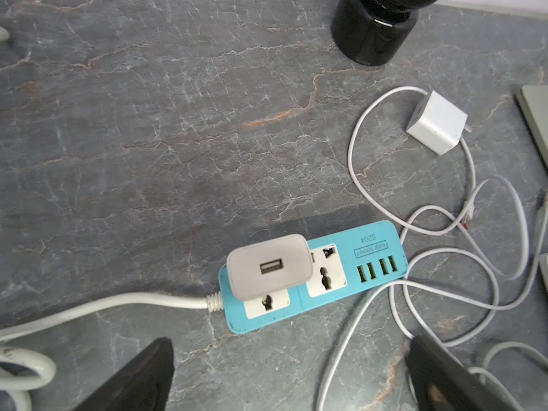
Teleop check — nudging the hand 10cm forward, would it still be short of the small white adapter located at (438, 121)?
A) Yes
B) No
A
Does pointing the jaws straight at the small white adapter located at (438, 121) require an upward or a downward shift in the gripper camera image?
A) down
B) up
B
tool tip to the blue power strip located at (368, 247), distance please
A) 7.9cm
B) 24.8cm
C) 14.0cm
C
Does the small white adapter located at (438, 121) lie left or right of the jaws?
A) left
B) right
B
